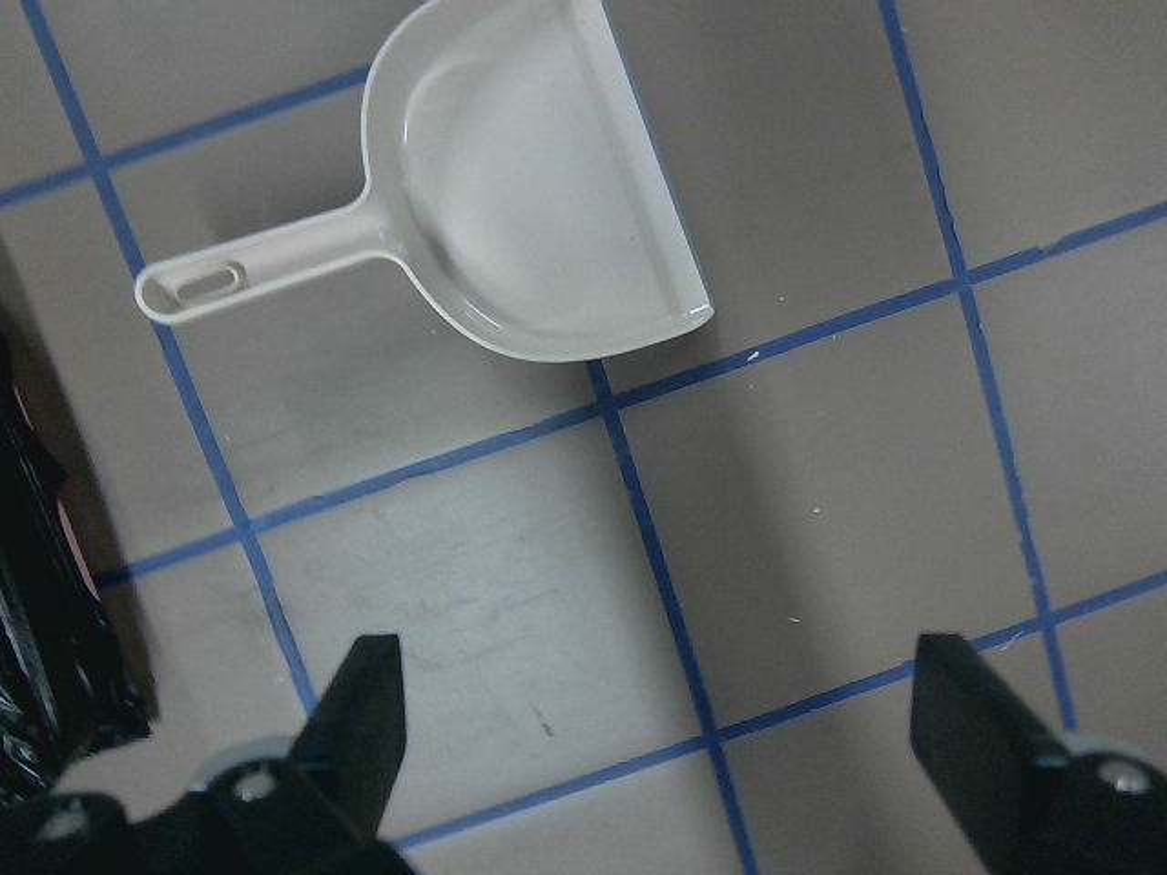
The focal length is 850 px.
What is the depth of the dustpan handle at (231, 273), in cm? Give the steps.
Actual size ≈ 12.7 cm
Edge pixels: (139, 302), (385, 226)
Size in pixels = √((385 − 139)² + (302 − 226)²) = 257 px
Distance = focal length × actual size ÷ size in pixels = 850 × 12.7 ÷ 257 = 42.0 cm
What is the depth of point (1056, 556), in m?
0.570
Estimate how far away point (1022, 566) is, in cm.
56.9
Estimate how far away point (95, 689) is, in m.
0.491
